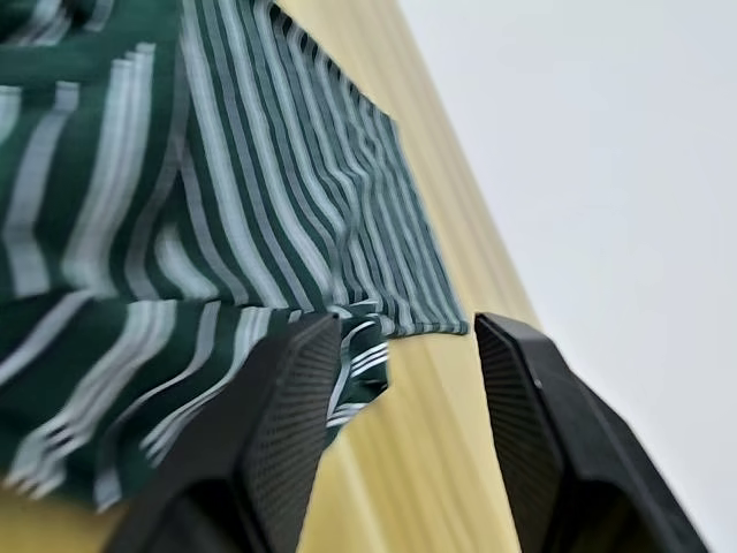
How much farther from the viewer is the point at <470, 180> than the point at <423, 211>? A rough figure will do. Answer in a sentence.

The distance from the camera to the point at <470, 180> exceeds that to the point at <423, 211> by 0.19 metres.

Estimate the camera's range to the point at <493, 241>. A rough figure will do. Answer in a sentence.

Looking through the camera, the point at <493, 241> is about 0.59 metres away.

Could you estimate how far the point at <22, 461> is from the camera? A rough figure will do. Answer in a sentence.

The point at <22, 461> has a depth from the camera of 0.11 metres.

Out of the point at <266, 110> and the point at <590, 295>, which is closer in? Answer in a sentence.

Of the point at <266, 110> and the point at <590, 295>, the one in front from the camera's view is the point at <266, 110>.

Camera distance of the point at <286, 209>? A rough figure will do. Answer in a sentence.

The scene depth at the point at <286, 209> is 0.22 metres.

